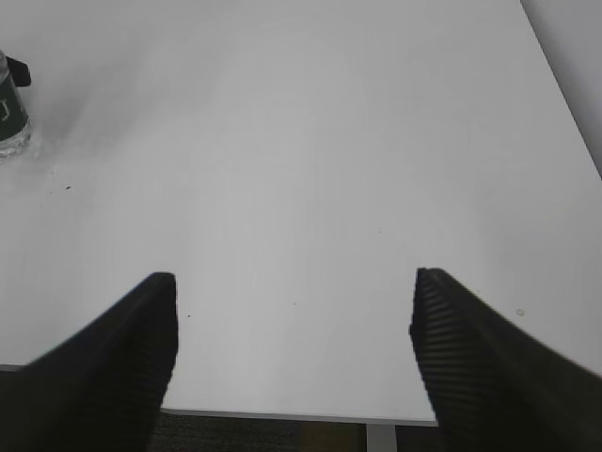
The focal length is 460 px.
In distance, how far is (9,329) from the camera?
0.347 meters

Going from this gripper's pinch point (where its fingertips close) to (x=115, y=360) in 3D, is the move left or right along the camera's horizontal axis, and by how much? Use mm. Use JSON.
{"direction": "left", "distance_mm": 32}

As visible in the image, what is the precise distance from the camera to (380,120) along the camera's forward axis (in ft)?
1.616

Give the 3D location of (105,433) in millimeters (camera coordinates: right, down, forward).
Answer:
(-33, 38, 79)

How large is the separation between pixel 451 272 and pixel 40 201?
36.6 cm

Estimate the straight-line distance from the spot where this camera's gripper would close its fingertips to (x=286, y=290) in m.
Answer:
0.256

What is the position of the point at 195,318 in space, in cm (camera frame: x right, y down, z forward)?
(-8.3, 8.5, 35.7)

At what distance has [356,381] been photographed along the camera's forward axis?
0.334 meters

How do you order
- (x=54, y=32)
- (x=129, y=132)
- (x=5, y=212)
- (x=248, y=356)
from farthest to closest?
(x=54, y=32) > (x=129, y=132) > (x=5, y=212) > (x=248, y=356)

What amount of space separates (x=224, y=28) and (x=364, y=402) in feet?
1.512

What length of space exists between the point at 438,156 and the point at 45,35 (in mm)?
478

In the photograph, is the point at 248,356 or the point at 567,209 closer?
the point at 248,356

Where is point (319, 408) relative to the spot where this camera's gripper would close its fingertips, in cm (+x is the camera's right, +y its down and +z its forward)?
(1.2, 11.3, 20.2)

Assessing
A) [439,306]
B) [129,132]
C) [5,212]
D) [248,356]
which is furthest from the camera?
[129,132]

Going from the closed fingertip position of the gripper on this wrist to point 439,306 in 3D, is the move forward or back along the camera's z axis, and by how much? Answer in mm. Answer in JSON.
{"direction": "back", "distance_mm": 19}

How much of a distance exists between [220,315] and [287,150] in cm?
18.2

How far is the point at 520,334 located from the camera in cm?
8.7

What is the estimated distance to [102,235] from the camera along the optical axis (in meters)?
0.398

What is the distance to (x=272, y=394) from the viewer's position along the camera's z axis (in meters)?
0.327

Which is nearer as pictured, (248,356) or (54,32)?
(248,356)

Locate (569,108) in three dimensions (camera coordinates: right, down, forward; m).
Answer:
(0.316, -0.119, 0.552)

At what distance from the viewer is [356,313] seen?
1.195 ft

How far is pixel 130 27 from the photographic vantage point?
57.0 cm

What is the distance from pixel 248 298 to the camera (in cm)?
36.9

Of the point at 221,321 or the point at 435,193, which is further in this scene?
the point at 435,193

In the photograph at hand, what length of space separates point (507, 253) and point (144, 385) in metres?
0.369

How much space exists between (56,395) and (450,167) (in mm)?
434
